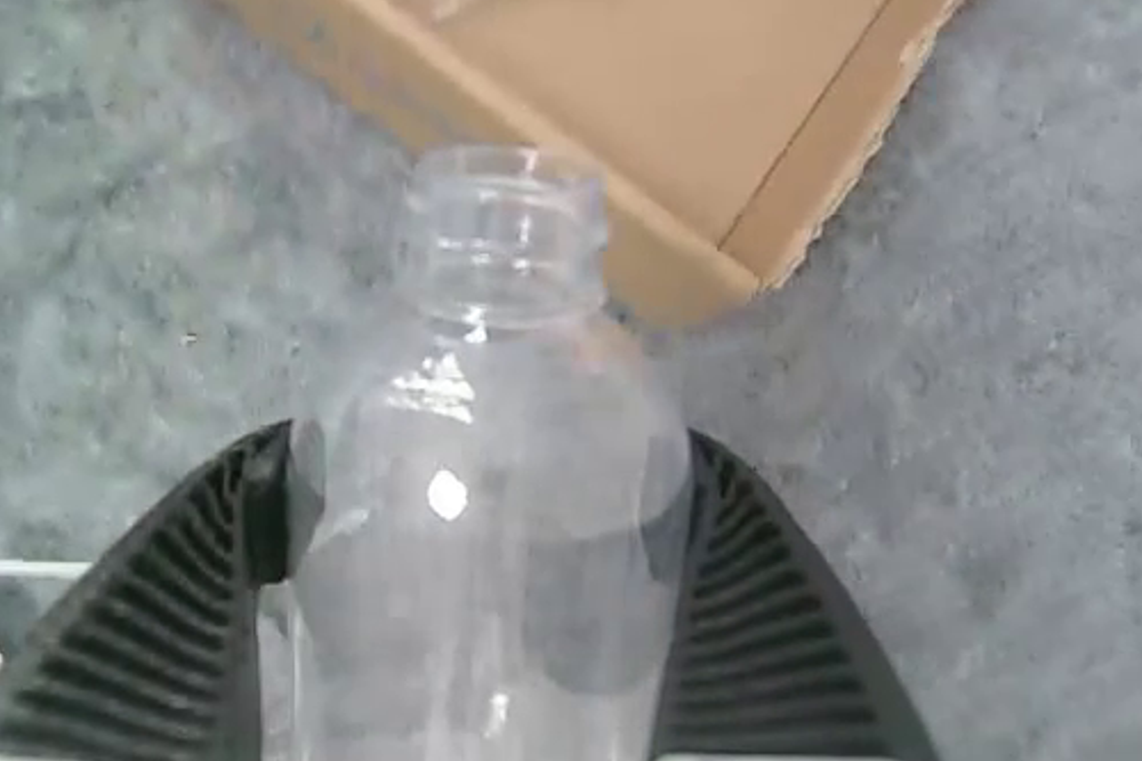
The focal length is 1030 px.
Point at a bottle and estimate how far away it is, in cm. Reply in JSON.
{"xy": [489, 492], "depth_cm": 10.8}
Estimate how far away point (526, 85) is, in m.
0.263
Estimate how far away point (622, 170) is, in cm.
26.1
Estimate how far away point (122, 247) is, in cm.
23.8
